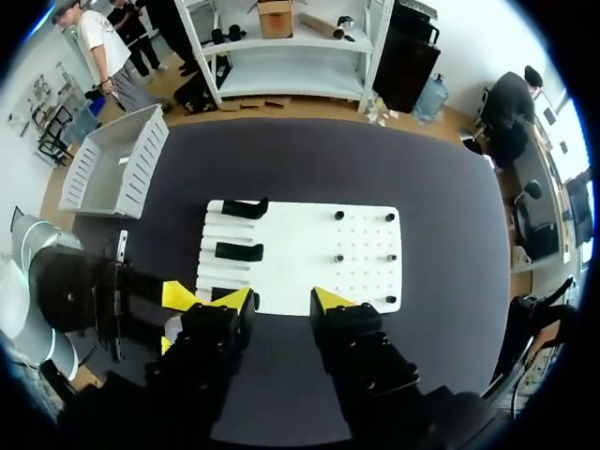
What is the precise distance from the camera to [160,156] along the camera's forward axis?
342 mm

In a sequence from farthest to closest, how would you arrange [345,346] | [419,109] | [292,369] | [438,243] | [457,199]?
[419,109]
[457,199]
[438,243]
[292,369]
[345,346]

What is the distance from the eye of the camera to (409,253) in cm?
26.1

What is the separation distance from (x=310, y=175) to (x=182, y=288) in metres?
0.243

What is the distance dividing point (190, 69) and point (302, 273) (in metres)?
2.413

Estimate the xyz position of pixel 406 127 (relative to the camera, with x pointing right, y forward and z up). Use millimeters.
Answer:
(905, 1213, 699)

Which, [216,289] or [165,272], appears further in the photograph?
[165,272]

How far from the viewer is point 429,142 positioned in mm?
324

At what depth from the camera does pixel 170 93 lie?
1.566 meters

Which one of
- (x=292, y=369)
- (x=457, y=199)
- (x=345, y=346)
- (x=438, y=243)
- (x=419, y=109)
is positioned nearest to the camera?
(x=345, y=346)

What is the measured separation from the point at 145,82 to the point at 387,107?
10.043 ft

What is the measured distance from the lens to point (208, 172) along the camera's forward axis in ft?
1.048

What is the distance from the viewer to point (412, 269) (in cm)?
25.4

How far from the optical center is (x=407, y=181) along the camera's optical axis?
0.978 feet

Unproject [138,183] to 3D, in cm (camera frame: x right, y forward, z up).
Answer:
(-27.7, 28.5, 6.5)

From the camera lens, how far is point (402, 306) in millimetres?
238

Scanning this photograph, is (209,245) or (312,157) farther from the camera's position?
(312,157)

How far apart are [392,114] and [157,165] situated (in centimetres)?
159.3

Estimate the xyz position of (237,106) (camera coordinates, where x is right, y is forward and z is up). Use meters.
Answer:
(-0.390, 1.315, 0.864)

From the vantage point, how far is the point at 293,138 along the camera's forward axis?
1.091 feet

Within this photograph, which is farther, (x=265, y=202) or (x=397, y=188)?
(x=397, y=188)

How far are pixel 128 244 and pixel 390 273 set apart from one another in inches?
17.81

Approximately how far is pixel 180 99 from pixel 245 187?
1.585 meters
